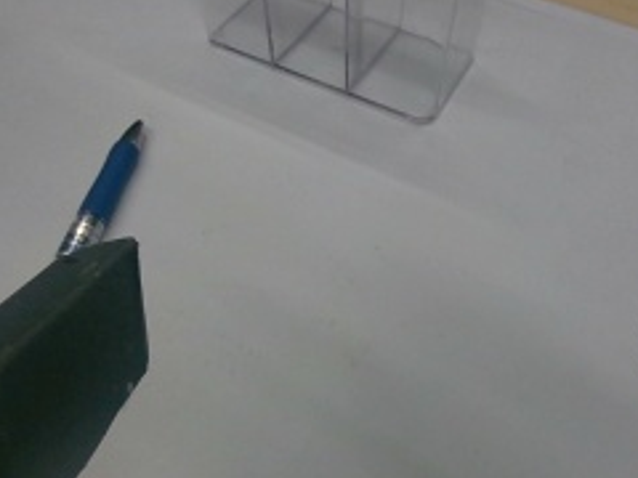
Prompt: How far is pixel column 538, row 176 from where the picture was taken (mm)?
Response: Roughly 241 millimetres.

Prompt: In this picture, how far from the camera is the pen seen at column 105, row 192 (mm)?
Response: Roughly 232 millimetres.

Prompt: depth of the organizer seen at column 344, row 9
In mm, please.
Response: Roughly 230 millimetres.

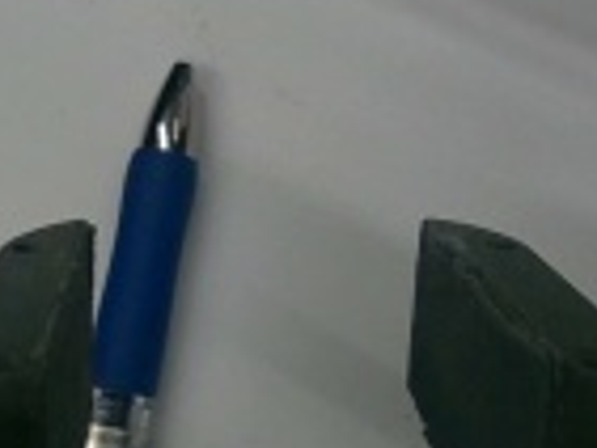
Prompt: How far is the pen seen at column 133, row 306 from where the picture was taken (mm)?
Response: Roughly 139 millimetres.

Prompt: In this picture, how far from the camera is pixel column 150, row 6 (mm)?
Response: Roughly 160 millimetres.

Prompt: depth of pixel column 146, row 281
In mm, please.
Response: Roughly 140 millimetres.

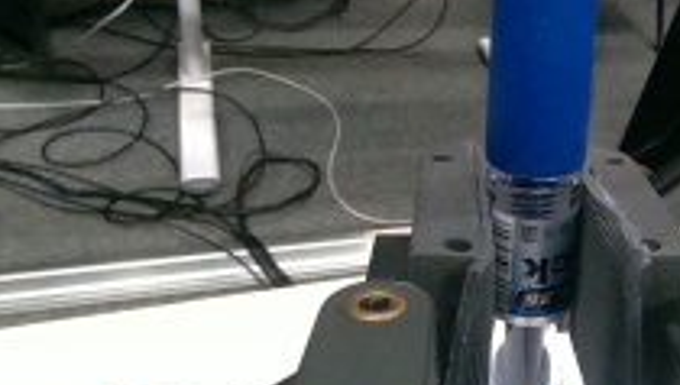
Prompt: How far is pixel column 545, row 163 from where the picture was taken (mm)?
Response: Roughly 92 millimetres.

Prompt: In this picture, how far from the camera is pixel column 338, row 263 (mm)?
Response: Roughly 1255 millimetres.

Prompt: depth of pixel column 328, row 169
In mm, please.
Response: Roughly 1444 millimetres.

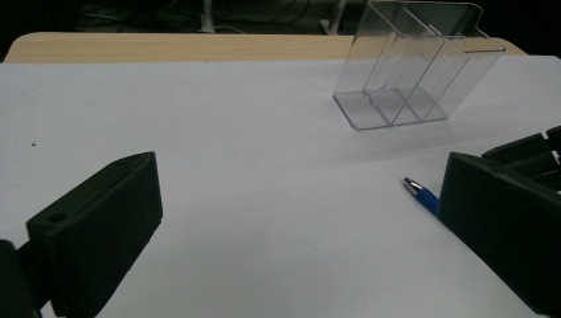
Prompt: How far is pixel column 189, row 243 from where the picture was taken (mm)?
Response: Roughly 192 millimetres.

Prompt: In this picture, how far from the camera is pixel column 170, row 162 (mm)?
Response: Roughly 230 millimetres.

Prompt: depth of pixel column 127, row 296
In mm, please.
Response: Roughly 166 millimetres.

